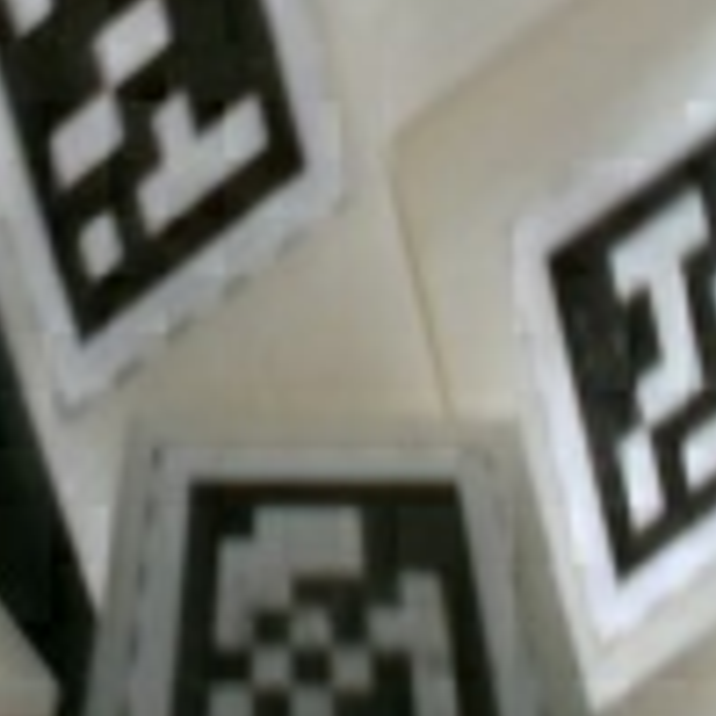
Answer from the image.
(1) What's the spatial distance between point 61,538 and point 307,517? In centimetres, please. Format: JSON
Solution: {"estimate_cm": 14}
(2) the depth at point 104,169? In centimetres, please. Format: JSON
Solution: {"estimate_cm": 8}
(3) From this vantage point, how far off is point 83,54? In centimetres, please. Format: JSON
Solution: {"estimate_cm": 8}
(4) Give the depth of point 307,517 relative to the camera. In centimetres, please. Format: JSON
Solution: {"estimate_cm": 7}
(5) distance camera point 61,538
In centimetres, please. Format: JSON
Solution: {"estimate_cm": 21}
(6) How far off is point 423,538 from whoever took this picture? In centimetres, please. Format: JSON
Solution: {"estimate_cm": 7}
